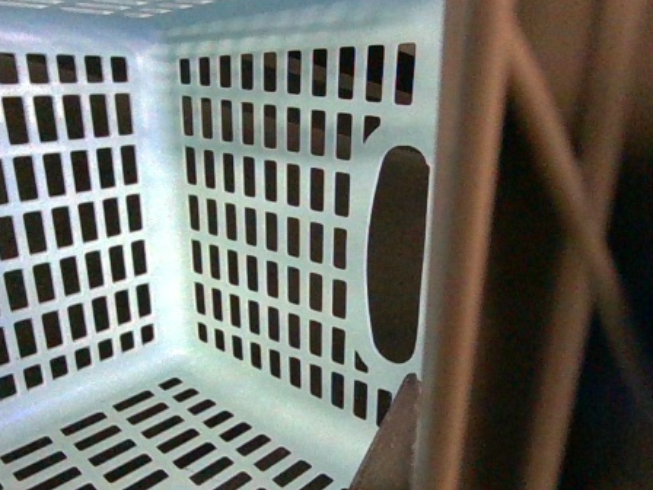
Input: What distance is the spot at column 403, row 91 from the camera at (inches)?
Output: 9
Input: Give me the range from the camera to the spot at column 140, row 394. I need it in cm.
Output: 34
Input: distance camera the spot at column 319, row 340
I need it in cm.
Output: 31
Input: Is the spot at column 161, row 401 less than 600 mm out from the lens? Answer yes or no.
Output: Yes.
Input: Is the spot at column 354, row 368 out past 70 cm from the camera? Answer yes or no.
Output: No.
